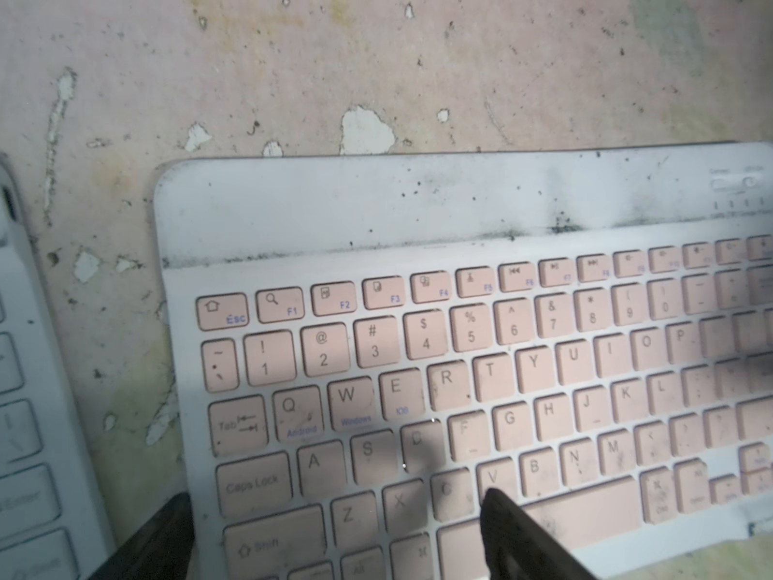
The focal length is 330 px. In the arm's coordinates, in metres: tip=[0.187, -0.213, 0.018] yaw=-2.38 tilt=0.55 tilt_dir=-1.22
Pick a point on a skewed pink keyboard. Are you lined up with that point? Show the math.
Skewed pink keyboard: at (559, 379)
Going straight down, the gripper lands at: (336, 474)
Error right in the picture ≈ 0.083 m
Error up in the picture ≈ 0.023 m
Picture right, in the arm's axes = (cos(yaw), sin(yaw)) = (cos(-2.38), sin(-2.38)) = (-0.724, -0.690)
Picture up, in the arm's axes = (-sin(yaw), cos(yaw)) = (0.690, -0.724)
Move = error right × picture right + error up × picture up = 0.083 × (-0.724, -0.690) + 0.023 × (0.690, -0.724) = (-0.044, -0.074) m
New position = tip + move = (0.187, -0.213) + (-0.044, -0.074) = (0.143, -0.287) m
Length of the move = √((-0.044)² + (-0.074)²) = 0.086 m
Lined up (within 0.02 m)? 0.086 ≥ 0.02, so no
